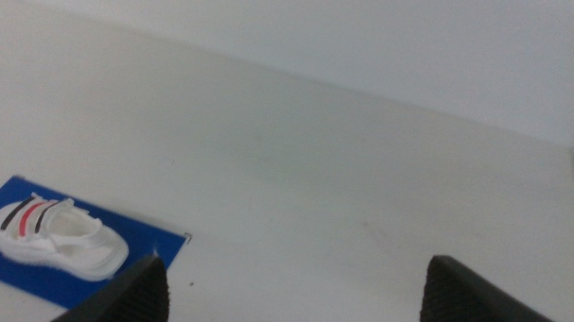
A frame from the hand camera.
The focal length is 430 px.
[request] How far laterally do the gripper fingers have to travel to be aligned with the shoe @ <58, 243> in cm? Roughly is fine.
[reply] Left by 19 cm
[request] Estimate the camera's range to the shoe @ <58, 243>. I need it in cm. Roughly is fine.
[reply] 36 cm
